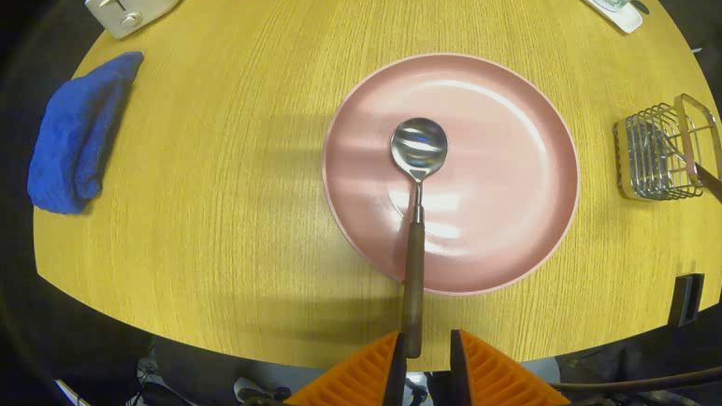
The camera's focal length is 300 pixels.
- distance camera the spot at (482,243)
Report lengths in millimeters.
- 219 millimeters
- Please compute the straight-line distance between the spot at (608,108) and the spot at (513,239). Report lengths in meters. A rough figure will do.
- 0.22 meters
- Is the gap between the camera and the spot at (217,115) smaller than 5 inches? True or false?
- False
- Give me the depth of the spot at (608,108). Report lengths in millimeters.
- 237 millimeters
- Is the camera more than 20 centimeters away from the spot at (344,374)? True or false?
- False
